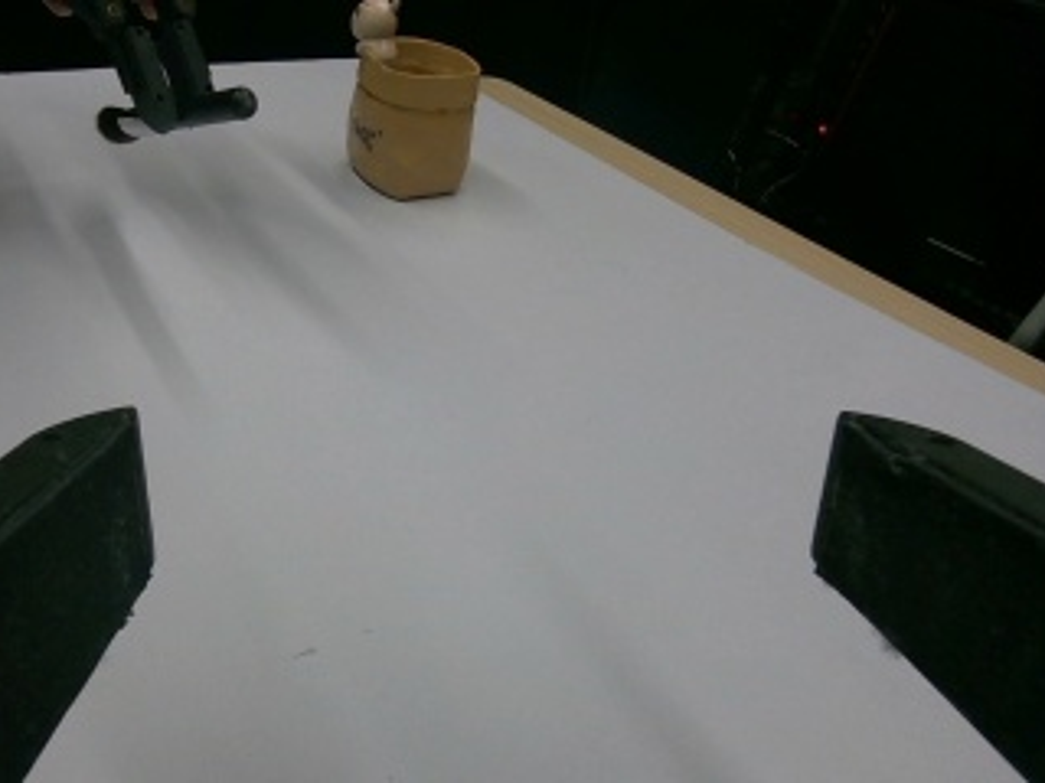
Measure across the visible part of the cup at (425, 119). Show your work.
Actual span ≈ 7.4 cm
Endpoints: (350, 112), (470, 124)
Span in pixels = √((470 − 350)² + (124 − 112)²) = 121 px
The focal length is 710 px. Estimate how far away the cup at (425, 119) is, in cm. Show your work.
Distance from the camera = focal length × actual span / span in pixels = 710 × 7.4 / 121 = 43.4 cm
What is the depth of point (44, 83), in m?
0.527
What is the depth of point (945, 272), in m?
1.744
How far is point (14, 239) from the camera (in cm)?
35.7
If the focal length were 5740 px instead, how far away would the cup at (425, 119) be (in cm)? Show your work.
Distance from the camera = focal length × actual span / span in pixels = 5740 × 7.4 / 121 = 351.0 cm
